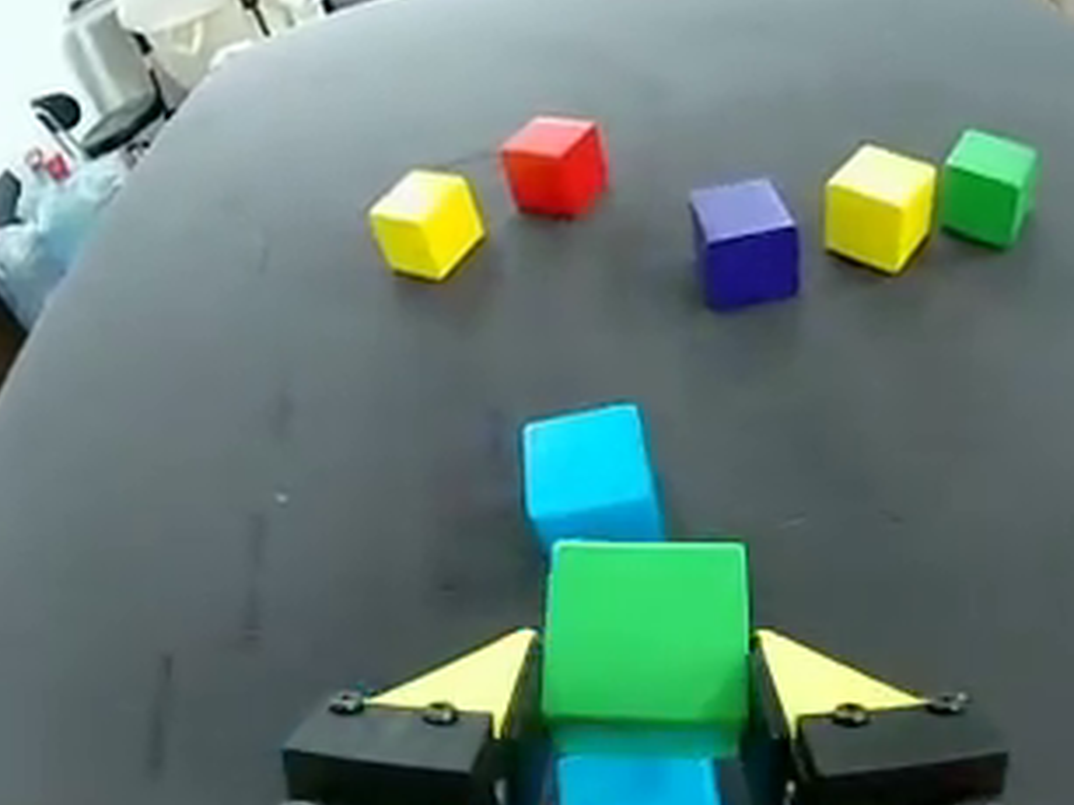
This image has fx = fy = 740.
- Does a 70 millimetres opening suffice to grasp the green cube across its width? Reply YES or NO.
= YES
